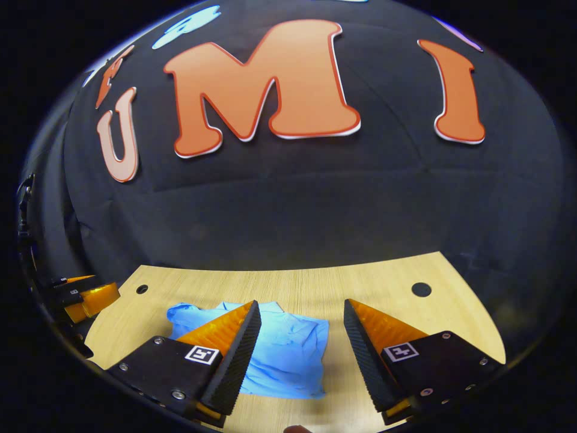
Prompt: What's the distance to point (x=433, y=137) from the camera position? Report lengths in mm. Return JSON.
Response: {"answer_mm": 259}

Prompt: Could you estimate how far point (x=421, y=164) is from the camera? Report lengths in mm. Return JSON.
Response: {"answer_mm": 297}

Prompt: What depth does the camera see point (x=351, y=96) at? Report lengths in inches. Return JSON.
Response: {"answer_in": 10}

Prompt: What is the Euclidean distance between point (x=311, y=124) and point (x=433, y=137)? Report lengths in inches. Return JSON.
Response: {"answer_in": 9}

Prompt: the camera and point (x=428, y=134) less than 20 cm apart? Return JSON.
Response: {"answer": false}

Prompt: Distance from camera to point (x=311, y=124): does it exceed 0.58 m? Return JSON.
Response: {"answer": false}

